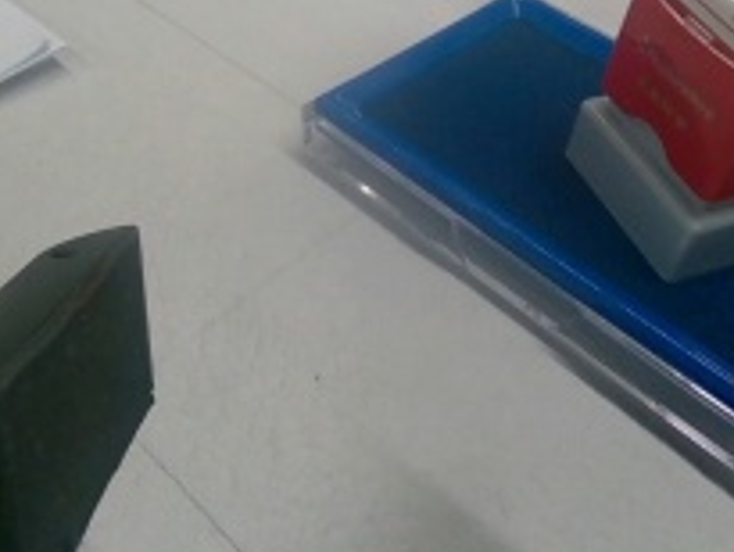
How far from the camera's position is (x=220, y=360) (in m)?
0.162

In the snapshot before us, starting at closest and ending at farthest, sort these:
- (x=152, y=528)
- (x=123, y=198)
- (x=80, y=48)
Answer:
(x=152, y=528) < (x=123, y=198) < (x=80, y=48)

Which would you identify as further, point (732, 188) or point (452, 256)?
point (452, 256)

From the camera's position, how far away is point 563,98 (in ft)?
0.663

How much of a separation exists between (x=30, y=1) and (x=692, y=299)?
0.213 m

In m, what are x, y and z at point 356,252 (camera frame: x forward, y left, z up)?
(0.183, 0.002, 0.006)

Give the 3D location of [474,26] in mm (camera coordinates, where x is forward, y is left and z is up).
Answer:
(217, -31, 71)

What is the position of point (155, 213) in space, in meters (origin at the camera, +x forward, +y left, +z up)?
(0.187, 0.051, 0.015)

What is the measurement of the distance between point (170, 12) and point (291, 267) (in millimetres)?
112

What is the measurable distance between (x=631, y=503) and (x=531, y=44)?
128 mm

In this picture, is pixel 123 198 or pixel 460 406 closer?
pixel 460 406

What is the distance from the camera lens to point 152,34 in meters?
0.234

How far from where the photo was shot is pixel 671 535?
0.477 ft

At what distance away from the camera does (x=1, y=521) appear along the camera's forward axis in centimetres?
6.5

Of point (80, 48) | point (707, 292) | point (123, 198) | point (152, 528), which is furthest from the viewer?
point (80, 48)

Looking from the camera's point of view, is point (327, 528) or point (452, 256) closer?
point (327, 528)

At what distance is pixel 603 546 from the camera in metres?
0.144

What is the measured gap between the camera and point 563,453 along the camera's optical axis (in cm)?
15.4

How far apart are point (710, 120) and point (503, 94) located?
0.068 metres

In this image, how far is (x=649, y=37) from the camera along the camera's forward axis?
5.98 inches

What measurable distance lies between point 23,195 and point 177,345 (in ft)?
0.199

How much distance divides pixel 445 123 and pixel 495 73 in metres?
0.027

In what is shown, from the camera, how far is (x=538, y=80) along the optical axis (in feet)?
0.678
